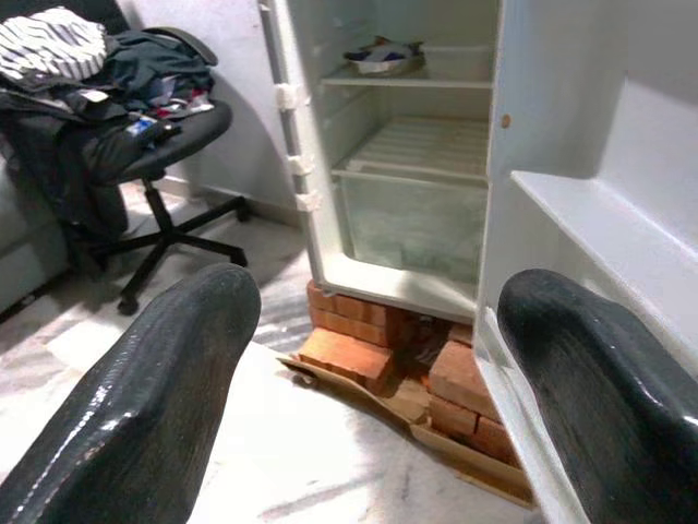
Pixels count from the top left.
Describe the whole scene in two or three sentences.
A white fridge stands with its door open, raised on stacks of red bricks with cardboard beneath them. To its left, a black swivel chair is piled with clothes on a light-coloured floor. Two dark gripper fingers reach into the view from the bottom corners.
What's the depth to the point at (376, 56) in m?
0.756
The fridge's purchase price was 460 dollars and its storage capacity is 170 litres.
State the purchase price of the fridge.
460 dollars
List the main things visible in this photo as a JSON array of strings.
["open fridge", "fridge shelves", "clear fridge drawer", "red bricks", "cardboard", "black office chair", "pile of clothes", "light floor", "wall", "two dark gripper fingers"]
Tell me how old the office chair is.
Can't tell from the photo.
